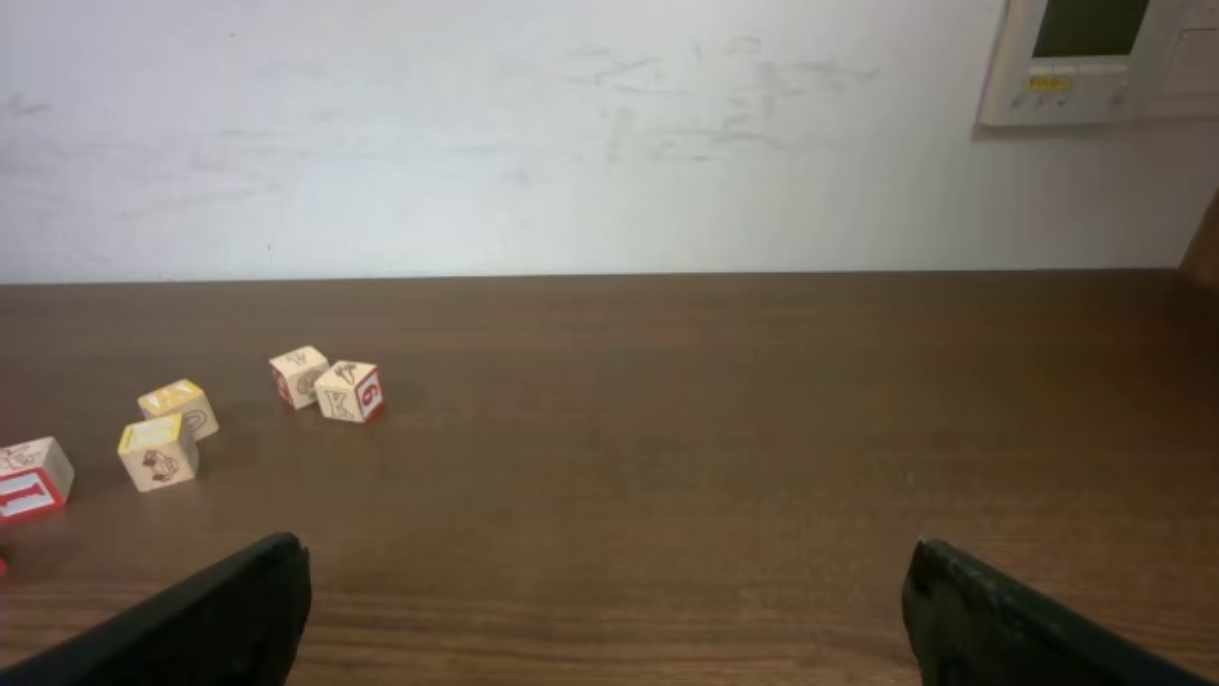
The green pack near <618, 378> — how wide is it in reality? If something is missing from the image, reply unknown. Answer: unknown
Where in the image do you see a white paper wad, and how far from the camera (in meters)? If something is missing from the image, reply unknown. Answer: unknown
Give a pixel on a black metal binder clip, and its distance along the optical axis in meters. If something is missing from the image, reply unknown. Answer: unknown
Locate any cubes with one point. If something is missing from the image, reply unknown. Answer: <351, 393>
